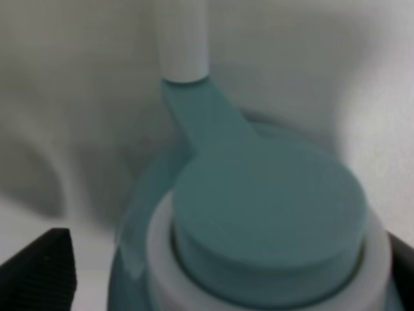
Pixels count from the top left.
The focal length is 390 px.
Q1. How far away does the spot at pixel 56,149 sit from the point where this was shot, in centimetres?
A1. 11.3 cm

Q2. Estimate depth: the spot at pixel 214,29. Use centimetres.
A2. 9.3 cm

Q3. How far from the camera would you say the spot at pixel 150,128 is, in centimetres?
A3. 10.9 cm

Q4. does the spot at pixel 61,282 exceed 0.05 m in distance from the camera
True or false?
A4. True

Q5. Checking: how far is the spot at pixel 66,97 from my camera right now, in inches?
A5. 4.1 in

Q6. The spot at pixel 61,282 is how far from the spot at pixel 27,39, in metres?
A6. 0.065 m

